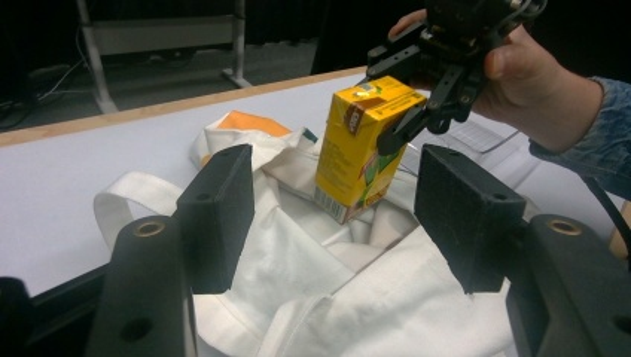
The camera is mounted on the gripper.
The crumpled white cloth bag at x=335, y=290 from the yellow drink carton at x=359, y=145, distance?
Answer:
10.3 centimeters
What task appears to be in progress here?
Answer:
A yellow carton is being put into or taken out of a white cloth bag.
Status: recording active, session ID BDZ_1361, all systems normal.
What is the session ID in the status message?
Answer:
BDZ_1361
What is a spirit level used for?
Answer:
Checking whether a surface is level
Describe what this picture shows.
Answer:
A hand-held black gripper holds a yellow carton over a crumpled white cloth bag on a table, with another gripper's dark jaws in the foreground.
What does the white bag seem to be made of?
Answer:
Cloth, perhaps canvas
